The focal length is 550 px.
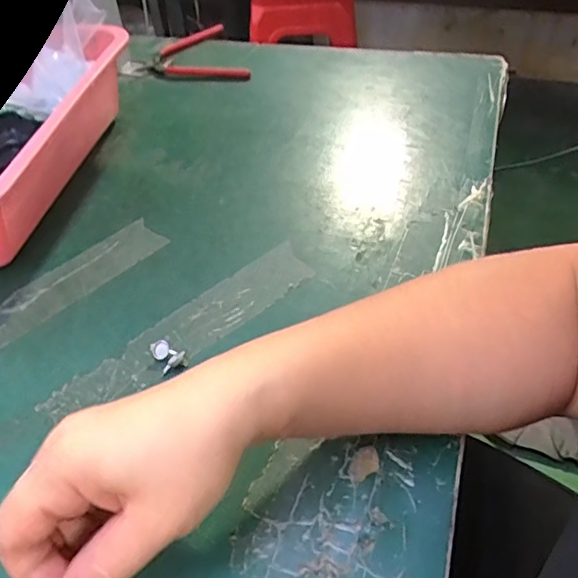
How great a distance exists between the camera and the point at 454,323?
271 millimetres

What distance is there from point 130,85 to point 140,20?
1.287 metres

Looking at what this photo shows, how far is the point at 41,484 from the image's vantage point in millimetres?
212

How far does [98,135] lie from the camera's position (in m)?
0.537

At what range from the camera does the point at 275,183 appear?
0.476m

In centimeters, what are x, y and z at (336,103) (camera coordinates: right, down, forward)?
(4.8, -18.8, 56.3)

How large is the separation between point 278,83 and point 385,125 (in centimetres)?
14.1

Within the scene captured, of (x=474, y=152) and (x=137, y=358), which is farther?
(x=474, y=152)

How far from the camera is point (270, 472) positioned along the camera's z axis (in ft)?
0.982

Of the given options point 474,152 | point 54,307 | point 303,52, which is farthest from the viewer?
point 303,52

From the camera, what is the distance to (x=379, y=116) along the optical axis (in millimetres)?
534

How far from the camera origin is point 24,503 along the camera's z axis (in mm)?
212

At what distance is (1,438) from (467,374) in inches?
10.41

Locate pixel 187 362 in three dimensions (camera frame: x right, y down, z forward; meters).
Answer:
(-0.065, 0.047, 0.353)

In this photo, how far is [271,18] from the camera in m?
1.359

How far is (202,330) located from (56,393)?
3.84 inches

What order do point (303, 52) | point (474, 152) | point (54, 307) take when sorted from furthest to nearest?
point (303, 52) → point (474, 152) → point (54, 307)

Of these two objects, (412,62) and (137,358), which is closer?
(137,358)

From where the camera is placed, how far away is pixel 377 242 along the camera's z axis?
41.4 cm

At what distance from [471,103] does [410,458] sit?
0.379 m

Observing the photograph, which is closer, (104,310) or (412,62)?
(104,310)

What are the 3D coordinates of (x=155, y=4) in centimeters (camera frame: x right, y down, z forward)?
(-37.2, -79.6, 155.2)

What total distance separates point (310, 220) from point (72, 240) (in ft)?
0.625
